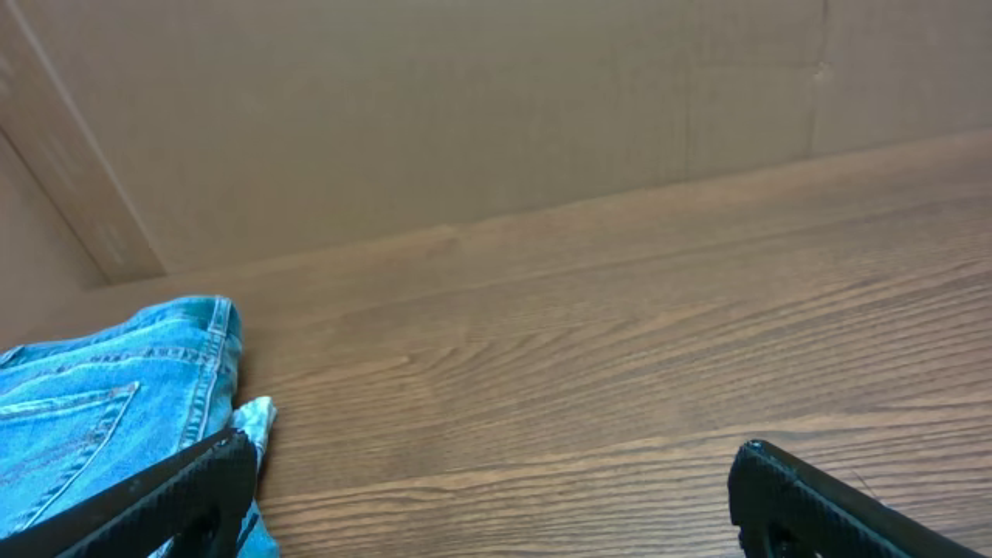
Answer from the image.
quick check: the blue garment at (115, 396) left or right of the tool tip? left
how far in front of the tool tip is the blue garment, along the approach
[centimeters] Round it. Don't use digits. twenty centimetres
